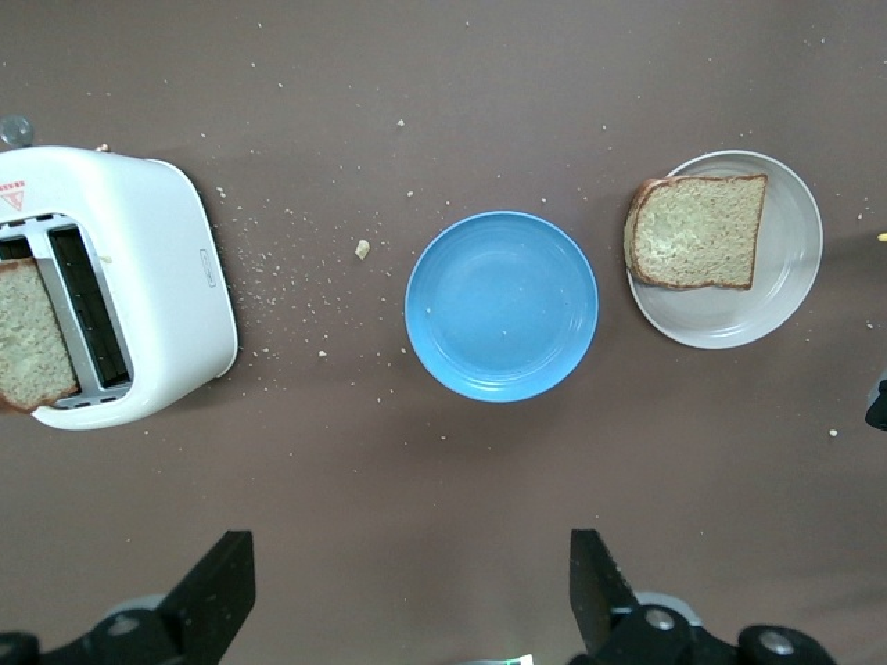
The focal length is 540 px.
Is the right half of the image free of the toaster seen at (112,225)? Yes
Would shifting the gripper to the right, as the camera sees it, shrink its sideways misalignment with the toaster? No
